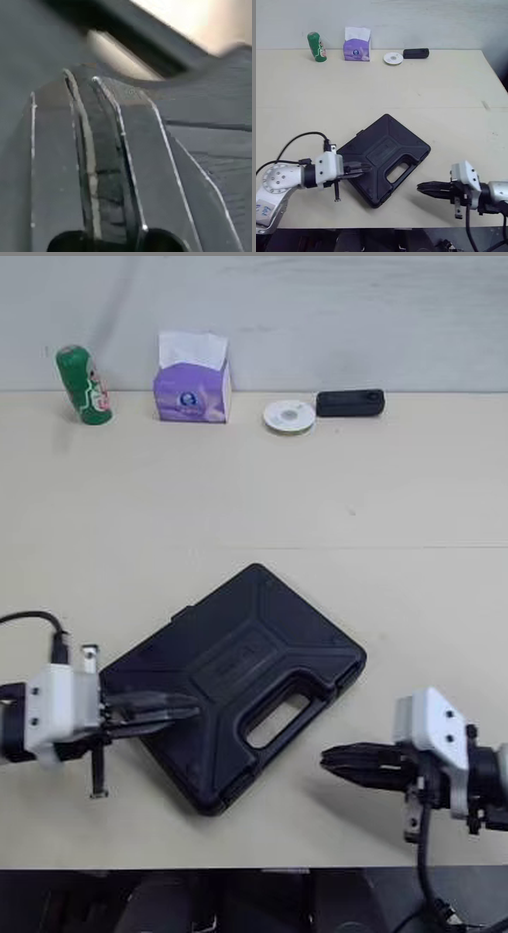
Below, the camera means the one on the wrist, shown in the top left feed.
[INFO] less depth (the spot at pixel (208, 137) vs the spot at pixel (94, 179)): spot at pixel (94, 179)
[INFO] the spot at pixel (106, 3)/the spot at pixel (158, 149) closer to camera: spot at pixel (158, 149)
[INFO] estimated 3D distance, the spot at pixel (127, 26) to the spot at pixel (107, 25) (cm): 1.3
